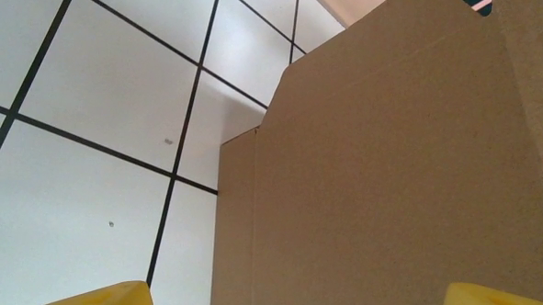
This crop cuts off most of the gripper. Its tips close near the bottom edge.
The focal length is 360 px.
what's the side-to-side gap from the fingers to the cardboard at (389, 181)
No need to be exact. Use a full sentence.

The TCP must translate sideways to align with the cardboard at (389, 181), by 44 mm right.

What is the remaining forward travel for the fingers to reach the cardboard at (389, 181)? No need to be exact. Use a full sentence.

Looking down the gripper's axis, the fingertips are behind the cardboard at (389, 181) by 84 mm.

